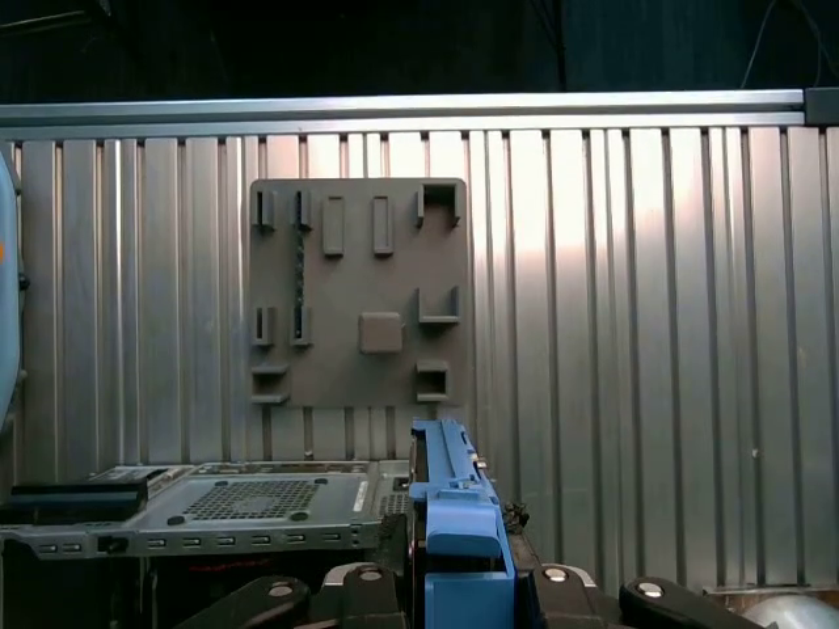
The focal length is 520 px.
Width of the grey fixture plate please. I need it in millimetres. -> Around 210 millimetres.
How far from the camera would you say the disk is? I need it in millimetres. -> Around 123 millimetres.
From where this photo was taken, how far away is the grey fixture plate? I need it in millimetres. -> Around 492 millimetres.
